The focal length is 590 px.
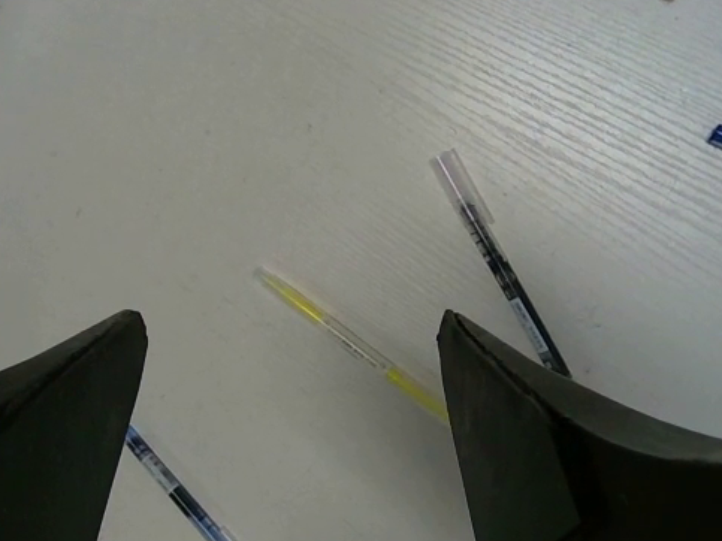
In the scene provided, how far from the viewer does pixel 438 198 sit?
0.32 m

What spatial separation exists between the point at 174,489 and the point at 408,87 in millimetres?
299

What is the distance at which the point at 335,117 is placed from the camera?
13.15 inches

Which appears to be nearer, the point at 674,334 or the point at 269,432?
the point at 674,334

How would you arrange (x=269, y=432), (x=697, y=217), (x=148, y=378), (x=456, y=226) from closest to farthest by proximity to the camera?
(x=697, y=217) < (x=456, y=226) < (x=269, y=432) < (x=148, y=378)

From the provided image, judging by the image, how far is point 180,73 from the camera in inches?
14.43

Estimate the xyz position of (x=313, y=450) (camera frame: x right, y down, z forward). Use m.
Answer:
(-0.029, 0.109, 0.356)

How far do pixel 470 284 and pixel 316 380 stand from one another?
0.356 ft

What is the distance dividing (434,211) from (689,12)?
0.481ft

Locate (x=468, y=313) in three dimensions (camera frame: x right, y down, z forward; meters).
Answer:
(0.057, 0.023, 0.318)

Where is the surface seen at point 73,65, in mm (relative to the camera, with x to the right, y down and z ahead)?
(-203, -145, 395)

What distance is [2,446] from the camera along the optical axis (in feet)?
0.26

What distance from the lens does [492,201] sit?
30.9 centimetres

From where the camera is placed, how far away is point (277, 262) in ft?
1.16

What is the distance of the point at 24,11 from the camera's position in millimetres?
408

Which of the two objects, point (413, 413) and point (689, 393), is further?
point (413, 413)

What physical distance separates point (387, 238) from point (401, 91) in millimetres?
80

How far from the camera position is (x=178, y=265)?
1.242 ft

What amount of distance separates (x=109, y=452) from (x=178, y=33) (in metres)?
0.31

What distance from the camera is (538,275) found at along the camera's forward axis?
304 mm

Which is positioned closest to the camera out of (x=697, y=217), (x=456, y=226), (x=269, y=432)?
(x=697, y=217)

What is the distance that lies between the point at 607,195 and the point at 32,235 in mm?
389
